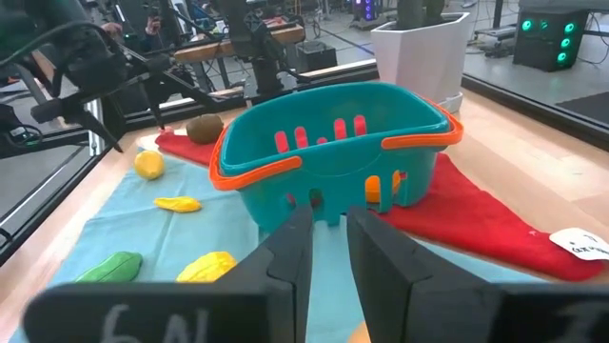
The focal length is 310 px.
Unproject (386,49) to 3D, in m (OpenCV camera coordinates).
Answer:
(0.126, -0.179, 0.466)

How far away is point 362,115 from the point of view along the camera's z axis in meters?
0.399

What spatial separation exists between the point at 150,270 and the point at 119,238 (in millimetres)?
87

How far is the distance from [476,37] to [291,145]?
148.78 inches

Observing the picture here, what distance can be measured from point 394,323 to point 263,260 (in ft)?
0.100

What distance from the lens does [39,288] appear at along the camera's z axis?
31.7 centimetres

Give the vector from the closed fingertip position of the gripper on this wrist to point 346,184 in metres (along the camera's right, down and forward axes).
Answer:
(0.029, -0.002, 0.173)

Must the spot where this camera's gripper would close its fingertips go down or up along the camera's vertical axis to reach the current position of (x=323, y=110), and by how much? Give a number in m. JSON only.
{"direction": "up", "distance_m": 0.091}

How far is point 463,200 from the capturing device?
0.314 m

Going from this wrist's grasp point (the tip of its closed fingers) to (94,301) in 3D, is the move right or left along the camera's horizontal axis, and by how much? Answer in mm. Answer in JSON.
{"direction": "left", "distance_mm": 34}

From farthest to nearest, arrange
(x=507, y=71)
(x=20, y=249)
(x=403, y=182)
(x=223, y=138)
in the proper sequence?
(x=507, y=71)
(x=20, y=249)
(x=223, y=138)
(x=403, y=182)

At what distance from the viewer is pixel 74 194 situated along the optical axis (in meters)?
0.490

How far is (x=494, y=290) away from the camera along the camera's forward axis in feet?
0.116

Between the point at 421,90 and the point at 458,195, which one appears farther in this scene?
the point at 421,90

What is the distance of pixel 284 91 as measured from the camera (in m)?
0.683

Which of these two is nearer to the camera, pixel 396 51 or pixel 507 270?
pixel 507 270

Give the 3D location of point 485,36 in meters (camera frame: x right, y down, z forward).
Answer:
(1.962, -1.398, 3.274)

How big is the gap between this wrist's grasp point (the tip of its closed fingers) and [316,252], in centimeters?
19.3

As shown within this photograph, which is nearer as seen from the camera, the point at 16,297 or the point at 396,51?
the point at 16,297

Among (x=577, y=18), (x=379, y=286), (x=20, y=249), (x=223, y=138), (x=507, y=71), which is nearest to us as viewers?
(x=379, y=286)

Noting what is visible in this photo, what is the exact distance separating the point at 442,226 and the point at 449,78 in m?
0.276

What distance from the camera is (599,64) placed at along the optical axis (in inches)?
98.02

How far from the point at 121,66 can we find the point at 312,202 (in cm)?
31.2

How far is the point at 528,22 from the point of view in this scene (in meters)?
2.625

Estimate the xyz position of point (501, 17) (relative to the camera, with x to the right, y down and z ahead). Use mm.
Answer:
(2207, -1656, 3375)

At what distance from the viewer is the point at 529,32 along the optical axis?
263.7 centimetres

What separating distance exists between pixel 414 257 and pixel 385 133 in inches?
8.09
